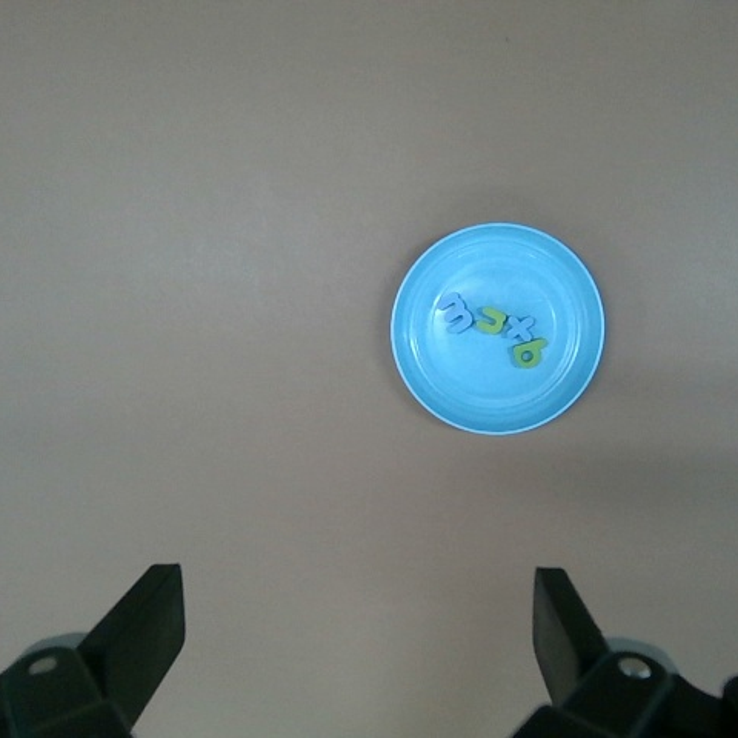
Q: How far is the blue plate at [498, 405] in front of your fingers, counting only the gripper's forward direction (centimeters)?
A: 42 centimeters
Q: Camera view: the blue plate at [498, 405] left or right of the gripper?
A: right
